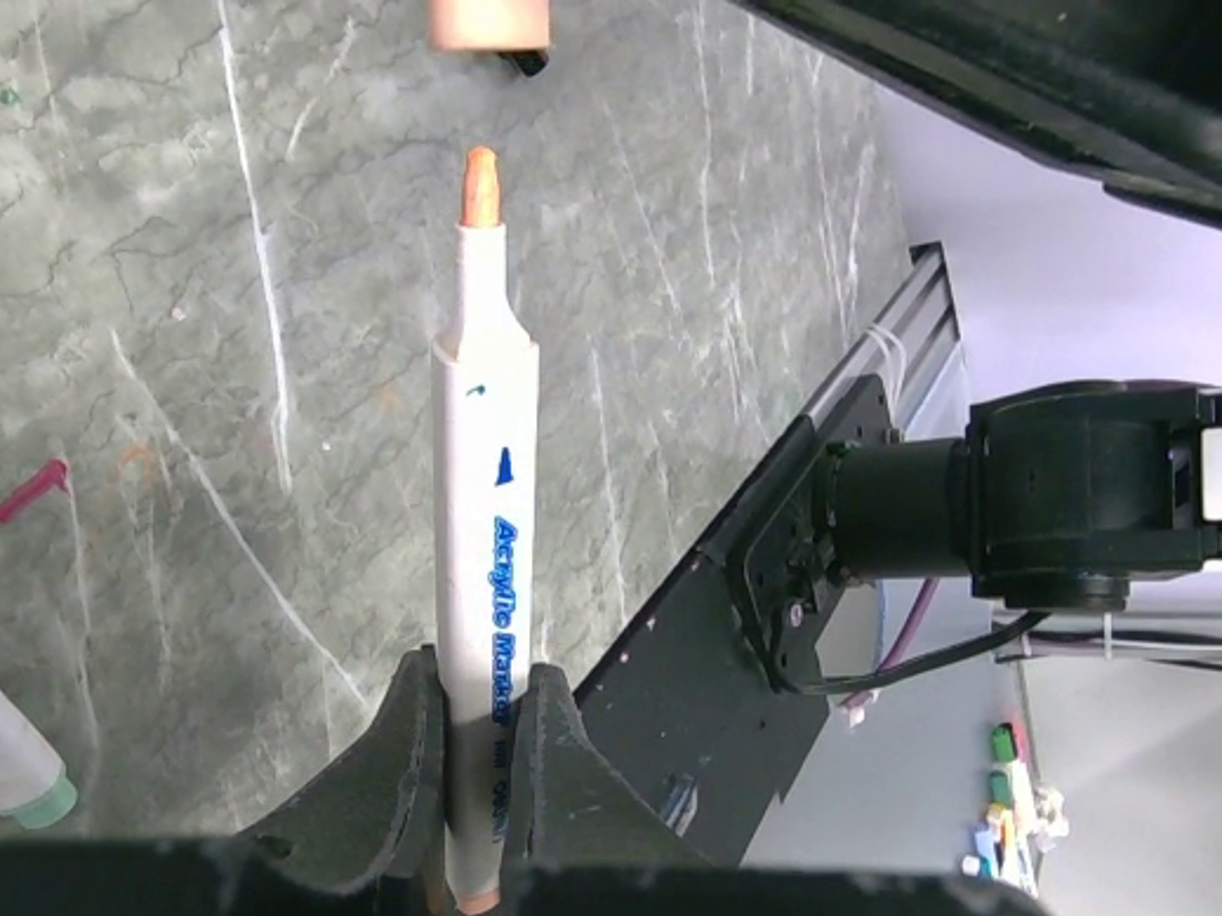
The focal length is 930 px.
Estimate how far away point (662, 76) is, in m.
0.344
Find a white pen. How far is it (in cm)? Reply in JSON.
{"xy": [483, 354], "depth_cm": 10.0}
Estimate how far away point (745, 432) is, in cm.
38.9
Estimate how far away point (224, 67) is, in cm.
19.8
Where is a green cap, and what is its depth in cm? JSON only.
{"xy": [38, 813], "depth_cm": 15.8}
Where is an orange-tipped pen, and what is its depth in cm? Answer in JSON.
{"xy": [483, 194], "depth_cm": 9.5}
